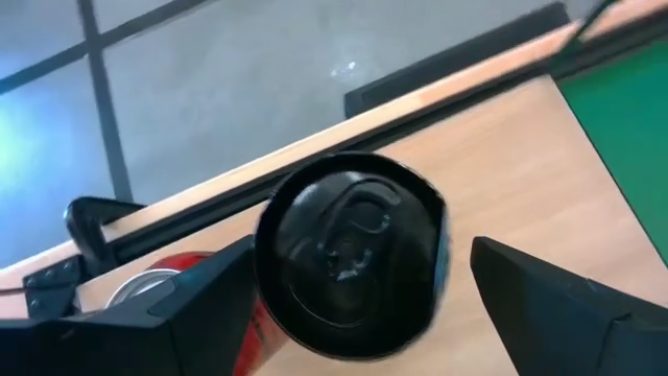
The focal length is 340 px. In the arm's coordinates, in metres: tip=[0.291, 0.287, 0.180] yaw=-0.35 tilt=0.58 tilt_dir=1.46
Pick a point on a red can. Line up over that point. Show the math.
Red can: at (265, 337)
Spot straight below the gripper: (368, 250)
Error right in the picture ≈ -0.048 m
Error up in the picture ≈ -0.036 m
Picture right, in the arm's axes = (cos(yaw), sin(yaw)) = (cos(-0.35), sin(-0.35)) = (0.939, -0.343)
Picture up, in the arm's axes = (-sin(yaw), cos(yaw)) = (0.343, 0.939)
Move = error right × picture right + error up × picture up = -0.048 × (0.939, -0.343) + (-0.036) × (0.343, 0.939) = (-0.057, -0.017) m
Target = tip + move = (0.291, 0.287) + (-0.057, -0.017) = (0.234, 0.270) m
Distance to move = √((-0.057)² + (-0.017)²) = 0.059 m
Lined up before moving (within 0.02 m)? 0.059 ≥ 0.02, so no
